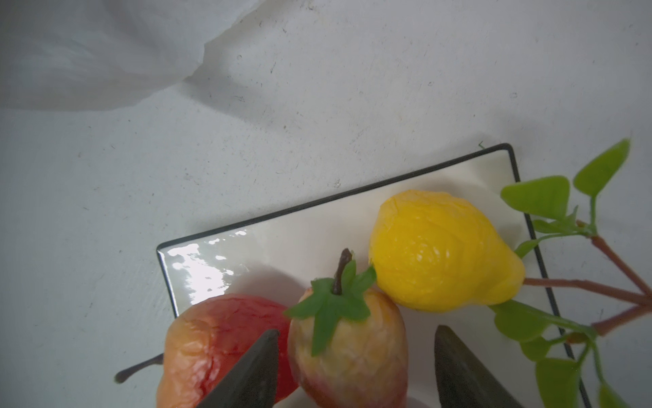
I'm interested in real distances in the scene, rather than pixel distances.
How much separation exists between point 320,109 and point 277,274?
4.32 inches

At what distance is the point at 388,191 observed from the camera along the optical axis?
0.486 ft

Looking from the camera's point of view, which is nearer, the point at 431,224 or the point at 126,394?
the point at 431,224

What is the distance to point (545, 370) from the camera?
125 millimetres

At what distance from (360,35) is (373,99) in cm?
4.8

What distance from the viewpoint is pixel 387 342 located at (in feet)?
0.290

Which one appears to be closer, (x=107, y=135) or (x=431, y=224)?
(x=431, y=224)

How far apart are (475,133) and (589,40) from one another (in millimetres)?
95

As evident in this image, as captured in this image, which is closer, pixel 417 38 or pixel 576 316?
pixel 576 316

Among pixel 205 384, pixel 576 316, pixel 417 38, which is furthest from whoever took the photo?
pixel 417 38

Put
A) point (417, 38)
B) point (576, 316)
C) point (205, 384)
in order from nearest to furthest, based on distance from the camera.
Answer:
point (205, 384) → point (576, 316) → point (417, 38)

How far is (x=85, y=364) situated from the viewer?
159 mm

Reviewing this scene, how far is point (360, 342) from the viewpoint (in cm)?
8.6

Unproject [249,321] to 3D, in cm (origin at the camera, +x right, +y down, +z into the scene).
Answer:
(-4.1, 5.4, 11.2)

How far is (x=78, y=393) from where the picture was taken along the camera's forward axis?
158 millimetres

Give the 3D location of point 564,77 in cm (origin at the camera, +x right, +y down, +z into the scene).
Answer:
(15.0, -7.8, 14.8)

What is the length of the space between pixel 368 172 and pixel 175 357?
13.5cm

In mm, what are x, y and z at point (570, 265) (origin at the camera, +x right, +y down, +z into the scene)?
(137, 32, 132)

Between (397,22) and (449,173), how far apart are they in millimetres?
109

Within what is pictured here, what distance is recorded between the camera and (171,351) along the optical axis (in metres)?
0.101

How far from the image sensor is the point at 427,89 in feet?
0.511

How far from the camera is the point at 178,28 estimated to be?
6.94 inches

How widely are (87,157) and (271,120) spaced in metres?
0.148
